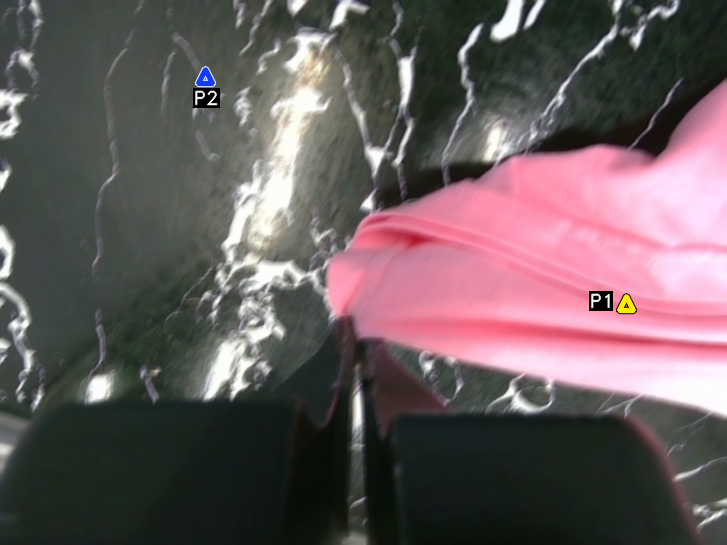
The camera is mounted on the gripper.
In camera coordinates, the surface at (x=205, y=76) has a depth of 0.173 m.
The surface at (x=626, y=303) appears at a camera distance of 0.168 m.
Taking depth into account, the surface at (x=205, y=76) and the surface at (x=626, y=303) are 0.186 m apart.
